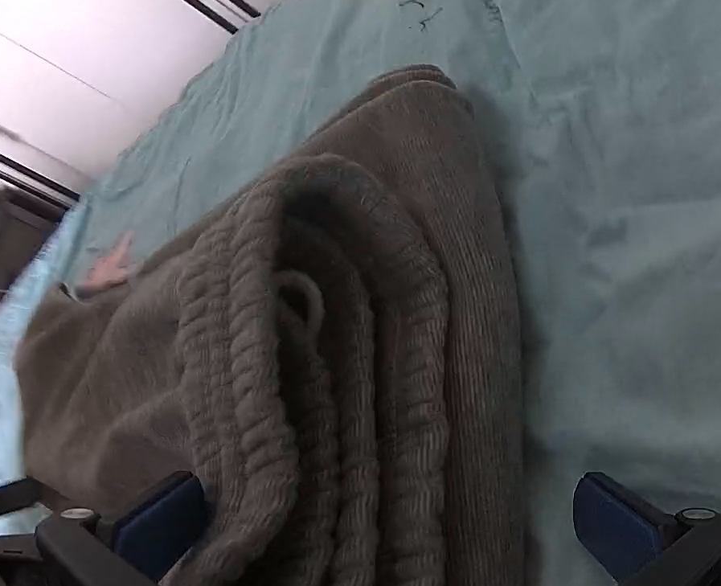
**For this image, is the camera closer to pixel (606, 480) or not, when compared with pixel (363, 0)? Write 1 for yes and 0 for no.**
1

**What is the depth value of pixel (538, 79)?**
Estimated at 19.0cm.

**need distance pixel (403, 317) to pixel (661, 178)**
Close to 7.9cm.

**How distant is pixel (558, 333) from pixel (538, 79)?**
Looks like 9.1cm.

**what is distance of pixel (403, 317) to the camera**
It's 16.0cm away.

